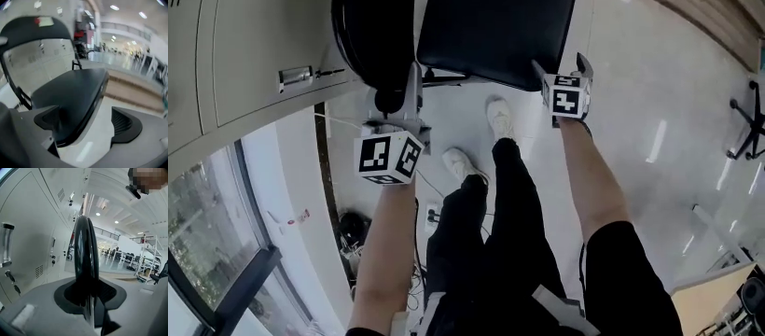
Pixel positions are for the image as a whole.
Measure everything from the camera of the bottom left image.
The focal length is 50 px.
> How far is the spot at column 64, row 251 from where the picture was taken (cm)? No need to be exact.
64cm
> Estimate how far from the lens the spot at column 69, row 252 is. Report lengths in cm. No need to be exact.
158cm
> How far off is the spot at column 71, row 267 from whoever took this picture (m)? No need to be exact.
1.39m
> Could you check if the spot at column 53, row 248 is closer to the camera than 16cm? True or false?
false
